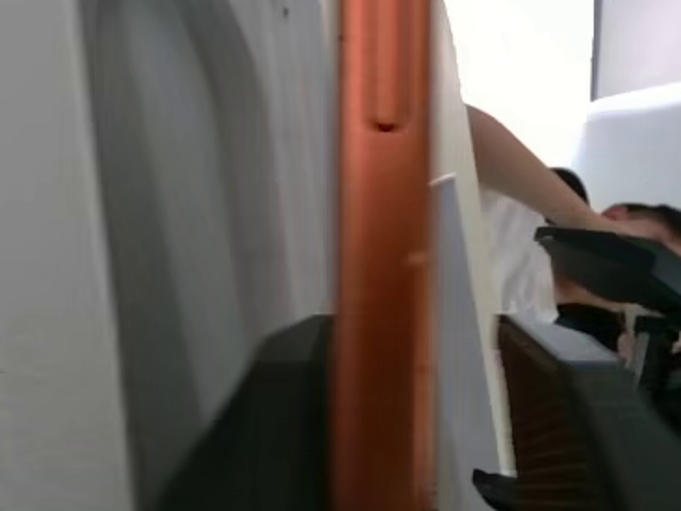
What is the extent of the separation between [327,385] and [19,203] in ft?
0.13

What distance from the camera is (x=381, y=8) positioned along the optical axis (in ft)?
0.22

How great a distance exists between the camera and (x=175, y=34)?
138 mm

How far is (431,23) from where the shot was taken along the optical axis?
0.221 ft

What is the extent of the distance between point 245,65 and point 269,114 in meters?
0.01

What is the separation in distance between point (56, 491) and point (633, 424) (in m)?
0.06

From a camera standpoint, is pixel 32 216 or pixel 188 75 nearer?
pixel 32 216

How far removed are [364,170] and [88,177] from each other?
0.03 metres

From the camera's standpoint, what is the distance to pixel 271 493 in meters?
0.06

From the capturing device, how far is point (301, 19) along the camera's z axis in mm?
169

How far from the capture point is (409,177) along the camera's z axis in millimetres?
66

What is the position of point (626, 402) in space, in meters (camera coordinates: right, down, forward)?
(0.028, 0.015, 0.072)

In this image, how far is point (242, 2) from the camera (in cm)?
15.6

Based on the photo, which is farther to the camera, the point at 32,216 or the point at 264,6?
the point at 264,6

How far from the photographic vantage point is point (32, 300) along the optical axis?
3.23 inches

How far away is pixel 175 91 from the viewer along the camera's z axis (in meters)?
0.14

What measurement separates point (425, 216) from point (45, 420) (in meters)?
0.05

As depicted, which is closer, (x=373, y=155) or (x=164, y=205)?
(x=373, y=155)

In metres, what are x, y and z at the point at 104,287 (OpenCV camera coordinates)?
(-0.026, 0.004, 0.083)

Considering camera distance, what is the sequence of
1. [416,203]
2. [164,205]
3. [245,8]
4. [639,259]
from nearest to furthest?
[416,203]
[164,205]
[245,8]
[639,259]

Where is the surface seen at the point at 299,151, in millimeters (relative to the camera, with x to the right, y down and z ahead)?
(-9, -23, 166)

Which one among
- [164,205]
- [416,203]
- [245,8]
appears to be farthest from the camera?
[245,8]
